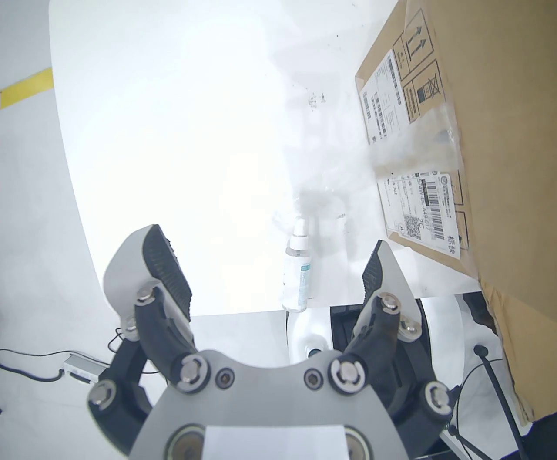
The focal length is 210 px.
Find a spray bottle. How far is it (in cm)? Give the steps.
Location: (298, 272)
Edge pixels: (293, 312), (301, 217)
Span in pixels = √((301 - 293)² + (312 - 217)²) = 95 px
Actual span ≈ 14.0 cm
Distance from the camera = focal length · actual span / span in pixels = 210 · 14.0 / 95 = 30.9 cm
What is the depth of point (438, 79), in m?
0.138
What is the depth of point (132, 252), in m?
0.088
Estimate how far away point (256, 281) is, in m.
0.341
